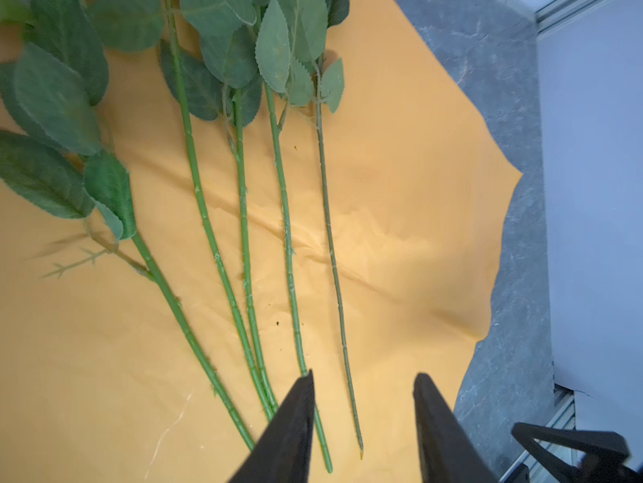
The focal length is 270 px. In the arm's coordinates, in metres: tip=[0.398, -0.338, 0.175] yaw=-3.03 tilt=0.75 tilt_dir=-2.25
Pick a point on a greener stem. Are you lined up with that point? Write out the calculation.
Greener stem: at (140, 244)
Going straight down, the gripper lands at: (250, 312)
Offset right in the picture: about -0.071 m
Offset up in the picture: about 0.050 m
Picture right, in the arm's axes = (cos(yaw), sin(yaw)) = (cos(-3.03), sin(-3.03)) = (-0.994, -0.111)
Picture up, in the arm's axes = (-sin(yaw), cos(yaw)) = (0.111, -0.994)
Move = offset right * picture right + offset up * picture up = -0.071 * (-0.994, -0.111) + 0.050 * (0.111, -0.994) = (0.076, -0.042) m
New position = tip + move = (0.398, -0.338) + (0.076, -0.042) = (0.474, -0.380) m
Distance to move = sqrt(0.076^2 + (-0.042)^2) = 0.087 m
Lined up (within 0.02 m)? 0.087 >= 0.02, so no
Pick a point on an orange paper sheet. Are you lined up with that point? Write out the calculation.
Orange paper sheet: at (92, 401)
Going straight down, the gripper lands at: (250, 312)
Offset right in the picture: about -0.093 m
Offset up in the picture: about -0.043 m
Picture right, in the arm's axes = (cos(yaw), sin(yaw)) = (cos(-3.03), sin(-3.03)) = (-0.994, -0.111)
Picture up, in the arm's axes = (-sin(yaw), cos(yaw)) = (0.111, -0.994)
Move = offset right * picture right + offset up * picture up = -0.093 * (-0.994, -0.111) + (-0.043) * (0.111, -0.994) = (0.088, 0.053) m
New position = tip + move = (0.398, -0.338) + (0.088, 0.053) = (0.486, -0.285) m
Distance to move = sqrt(0.088^2 + 0.053^2) = 0.103 m
Lined up (within 0.02 m)? 0.103 >= 0.02, so no
